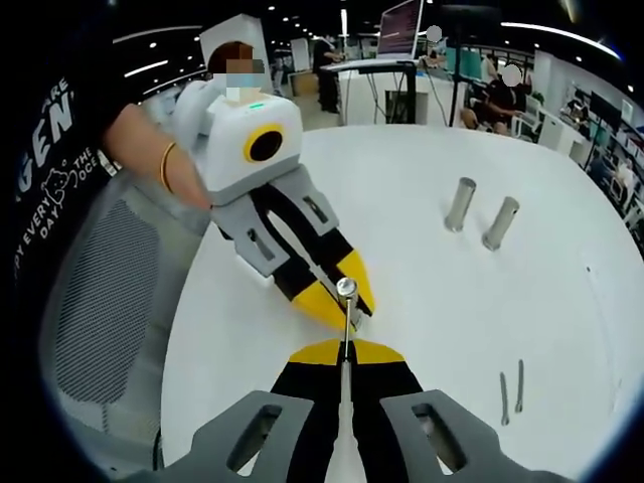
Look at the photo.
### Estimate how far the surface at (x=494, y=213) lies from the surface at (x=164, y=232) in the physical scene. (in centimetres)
49.3 centimetres

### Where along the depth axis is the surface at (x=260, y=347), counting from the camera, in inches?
6.5 inches

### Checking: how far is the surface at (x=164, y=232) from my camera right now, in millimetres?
253 millimetres

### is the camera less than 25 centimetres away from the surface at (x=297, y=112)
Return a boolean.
True

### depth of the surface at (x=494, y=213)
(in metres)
0.238 metres

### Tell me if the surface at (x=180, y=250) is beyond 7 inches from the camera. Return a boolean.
True

